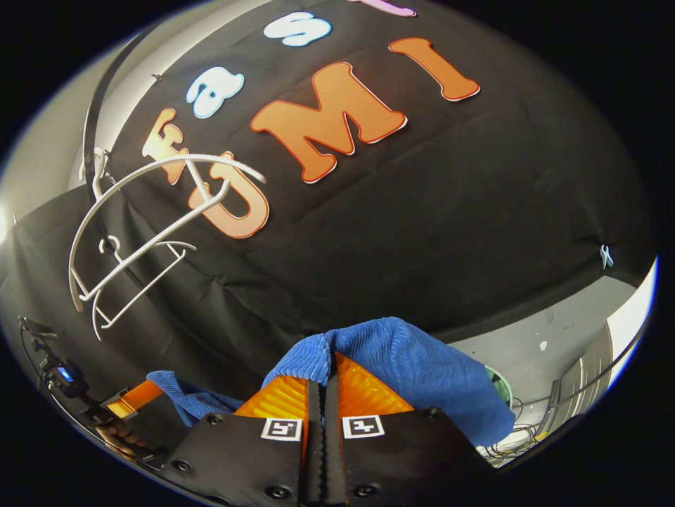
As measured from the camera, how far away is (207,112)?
540mm

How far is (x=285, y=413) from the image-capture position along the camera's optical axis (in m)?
0.07

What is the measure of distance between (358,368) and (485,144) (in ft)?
2.41

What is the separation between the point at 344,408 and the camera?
7.9 centimetres

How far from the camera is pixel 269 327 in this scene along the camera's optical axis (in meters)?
1.05

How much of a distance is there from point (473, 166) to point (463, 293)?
557mm

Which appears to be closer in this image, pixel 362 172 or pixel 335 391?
pixel 335 391

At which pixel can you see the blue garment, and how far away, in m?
[421, 373], 0.128 m

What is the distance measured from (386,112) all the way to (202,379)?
1.43 metres

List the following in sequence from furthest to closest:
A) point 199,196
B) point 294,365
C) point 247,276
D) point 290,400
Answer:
point 247,276, point 199,196, point 294,365, point 290,400

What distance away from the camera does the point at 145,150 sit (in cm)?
56.3

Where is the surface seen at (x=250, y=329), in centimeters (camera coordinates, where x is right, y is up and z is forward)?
(-41.6, -41.8, 97.5)

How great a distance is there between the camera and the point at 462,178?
0.57 m

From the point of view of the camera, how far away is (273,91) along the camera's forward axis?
516mm

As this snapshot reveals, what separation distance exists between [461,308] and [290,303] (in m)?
0.77

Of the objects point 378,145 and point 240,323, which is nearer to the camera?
point 378,145

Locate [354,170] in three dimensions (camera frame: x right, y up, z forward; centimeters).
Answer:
(5.3, 27.7, 62.4)

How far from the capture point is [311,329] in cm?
106.2
